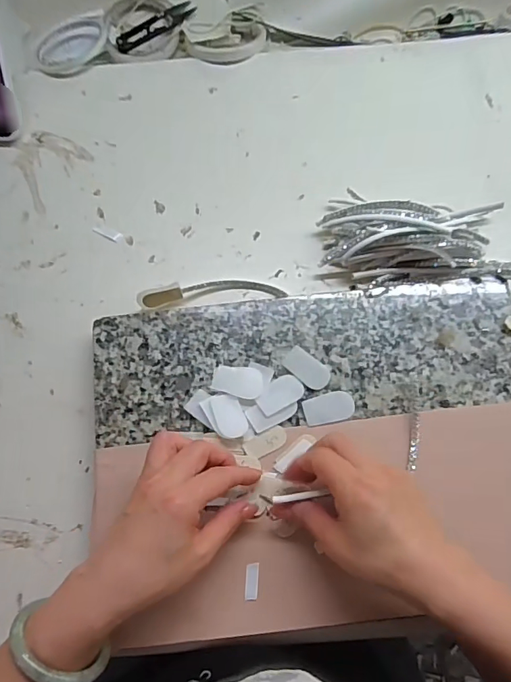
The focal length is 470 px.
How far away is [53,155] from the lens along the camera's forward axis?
53.6cm

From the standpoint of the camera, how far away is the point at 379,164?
20.39 inches

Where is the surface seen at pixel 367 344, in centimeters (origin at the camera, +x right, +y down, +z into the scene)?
(9.9, 0.7, 42.0)

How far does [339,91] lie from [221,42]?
159 millimetres

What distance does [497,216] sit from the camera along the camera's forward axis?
1.619 ft

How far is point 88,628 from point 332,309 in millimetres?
315

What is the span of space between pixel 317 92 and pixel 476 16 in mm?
242

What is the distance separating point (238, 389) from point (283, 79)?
0.371 metres

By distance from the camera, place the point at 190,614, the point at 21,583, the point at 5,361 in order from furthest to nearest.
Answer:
the point at 5,361
the point at 21,583
the point at 190,614

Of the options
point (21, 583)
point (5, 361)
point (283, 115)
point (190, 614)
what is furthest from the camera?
point (283, 115)

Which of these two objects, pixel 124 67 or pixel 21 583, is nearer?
pixel 21 583

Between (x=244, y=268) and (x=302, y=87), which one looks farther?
(x=302, y=87)

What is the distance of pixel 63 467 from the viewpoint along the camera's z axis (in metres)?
0.407

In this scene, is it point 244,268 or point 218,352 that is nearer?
point 218,352

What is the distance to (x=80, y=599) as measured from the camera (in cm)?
27.5

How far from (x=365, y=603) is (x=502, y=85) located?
0.545 meters

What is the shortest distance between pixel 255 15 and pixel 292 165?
8.99 inches

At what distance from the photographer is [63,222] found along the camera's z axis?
0.503 meters

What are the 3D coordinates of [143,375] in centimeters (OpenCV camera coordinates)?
(-9.9, 3.4, 41.4)

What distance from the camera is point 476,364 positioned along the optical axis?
16.20 inches

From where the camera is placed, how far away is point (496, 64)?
560mm

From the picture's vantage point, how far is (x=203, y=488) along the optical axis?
0.306m

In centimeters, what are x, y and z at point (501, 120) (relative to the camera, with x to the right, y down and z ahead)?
(26.0, -22.5, 53.8)
